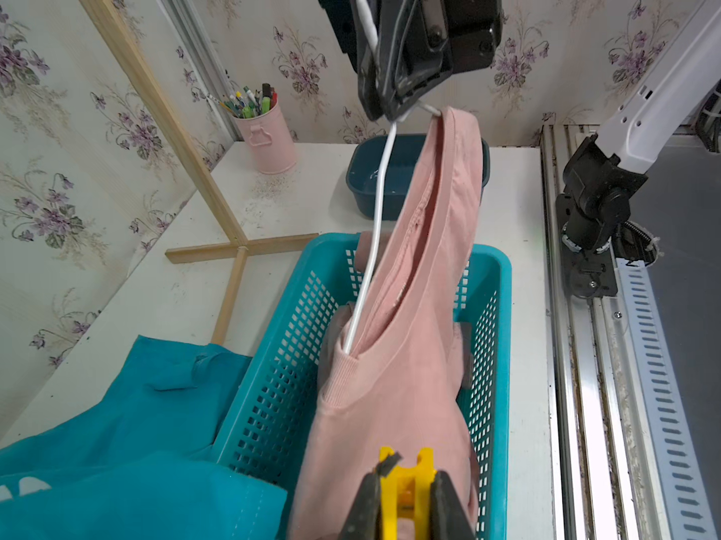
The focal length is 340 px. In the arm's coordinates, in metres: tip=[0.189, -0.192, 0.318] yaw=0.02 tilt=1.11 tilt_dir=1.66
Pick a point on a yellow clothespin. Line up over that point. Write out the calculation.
Yellow clothespin: pixel (388, 521)
Where the gripper would land: (411, 491)
Offset right in the picture ≈ -0.005 m
Offset up in the picture ≈ -0.007 m
Picture right, in the arm's axes = (cos(yaw), sin(yaw)) = (cos(0.02), sin(0.02)) = (1.000, 0.020)
Picture up, in the arm's axes = (-sin(yaw), cos(yaw)) = (-0.020, 1.000)
Move = offset right * picture right + offset up * picture up = -0.005 * (1.000, 0.020) + (-0.007) * (-0.020, 1.000) = (-0.005, -0.007) m
Target = tip + move = (0.189, -0.192) + (-0.005, -0.007) = (0.184, -0.199) m
Length of the move = sqrt((-0.005)^2 + (-0.007)^2) = 0.009 m
Lined up before moving (within 0.02 m)? 0.009 < 0.02, so yes
